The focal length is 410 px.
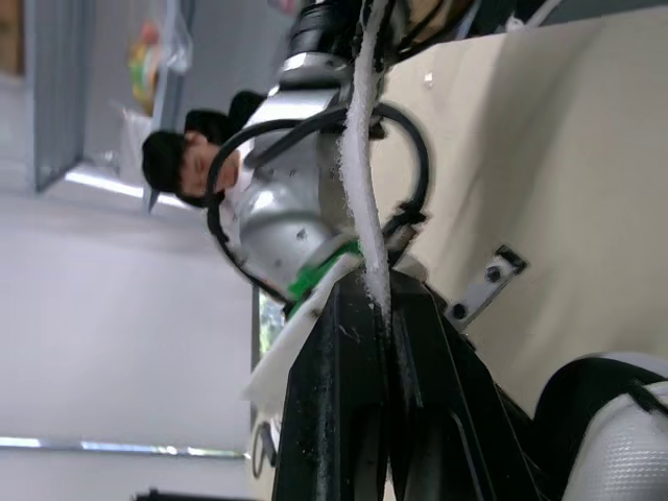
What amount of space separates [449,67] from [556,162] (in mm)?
174

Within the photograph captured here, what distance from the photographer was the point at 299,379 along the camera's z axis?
63mm

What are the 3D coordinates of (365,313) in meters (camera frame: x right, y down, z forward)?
(0.005, 0.011, 0.070)

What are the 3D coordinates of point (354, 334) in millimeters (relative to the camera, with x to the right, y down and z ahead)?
(3, 13, 66)

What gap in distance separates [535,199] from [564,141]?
0.108ft

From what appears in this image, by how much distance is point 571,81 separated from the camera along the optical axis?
21.6cm

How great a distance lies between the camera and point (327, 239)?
0.617ft

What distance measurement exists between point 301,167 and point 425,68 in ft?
0.846

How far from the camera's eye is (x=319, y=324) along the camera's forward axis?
0.232ft

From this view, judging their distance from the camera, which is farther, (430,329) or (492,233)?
(492,233)

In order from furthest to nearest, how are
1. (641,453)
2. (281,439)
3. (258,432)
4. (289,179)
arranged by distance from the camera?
(258,432) → (289,179) → (641,453) → (281,439)

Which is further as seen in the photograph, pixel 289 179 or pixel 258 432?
pixel 258 432

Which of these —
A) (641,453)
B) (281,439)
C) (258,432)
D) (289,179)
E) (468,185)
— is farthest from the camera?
(258,432)

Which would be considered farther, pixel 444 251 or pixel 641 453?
pixel 444 251

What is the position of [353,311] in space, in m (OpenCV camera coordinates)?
(0.003, 0.010, 0.071)

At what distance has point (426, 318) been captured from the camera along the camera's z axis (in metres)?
0.070

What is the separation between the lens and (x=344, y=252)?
18.6cm

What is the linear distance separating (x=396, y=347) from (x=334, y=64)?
19.0 centimetres

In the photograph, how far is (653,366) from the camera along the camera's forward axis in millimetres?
144

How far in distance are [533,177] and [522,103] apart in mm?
55

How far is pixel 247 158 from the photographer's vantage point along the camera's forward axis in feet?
0.679

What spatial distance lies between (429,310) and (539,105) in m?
0.216

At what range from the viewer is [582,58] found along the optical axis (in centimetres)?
21.2
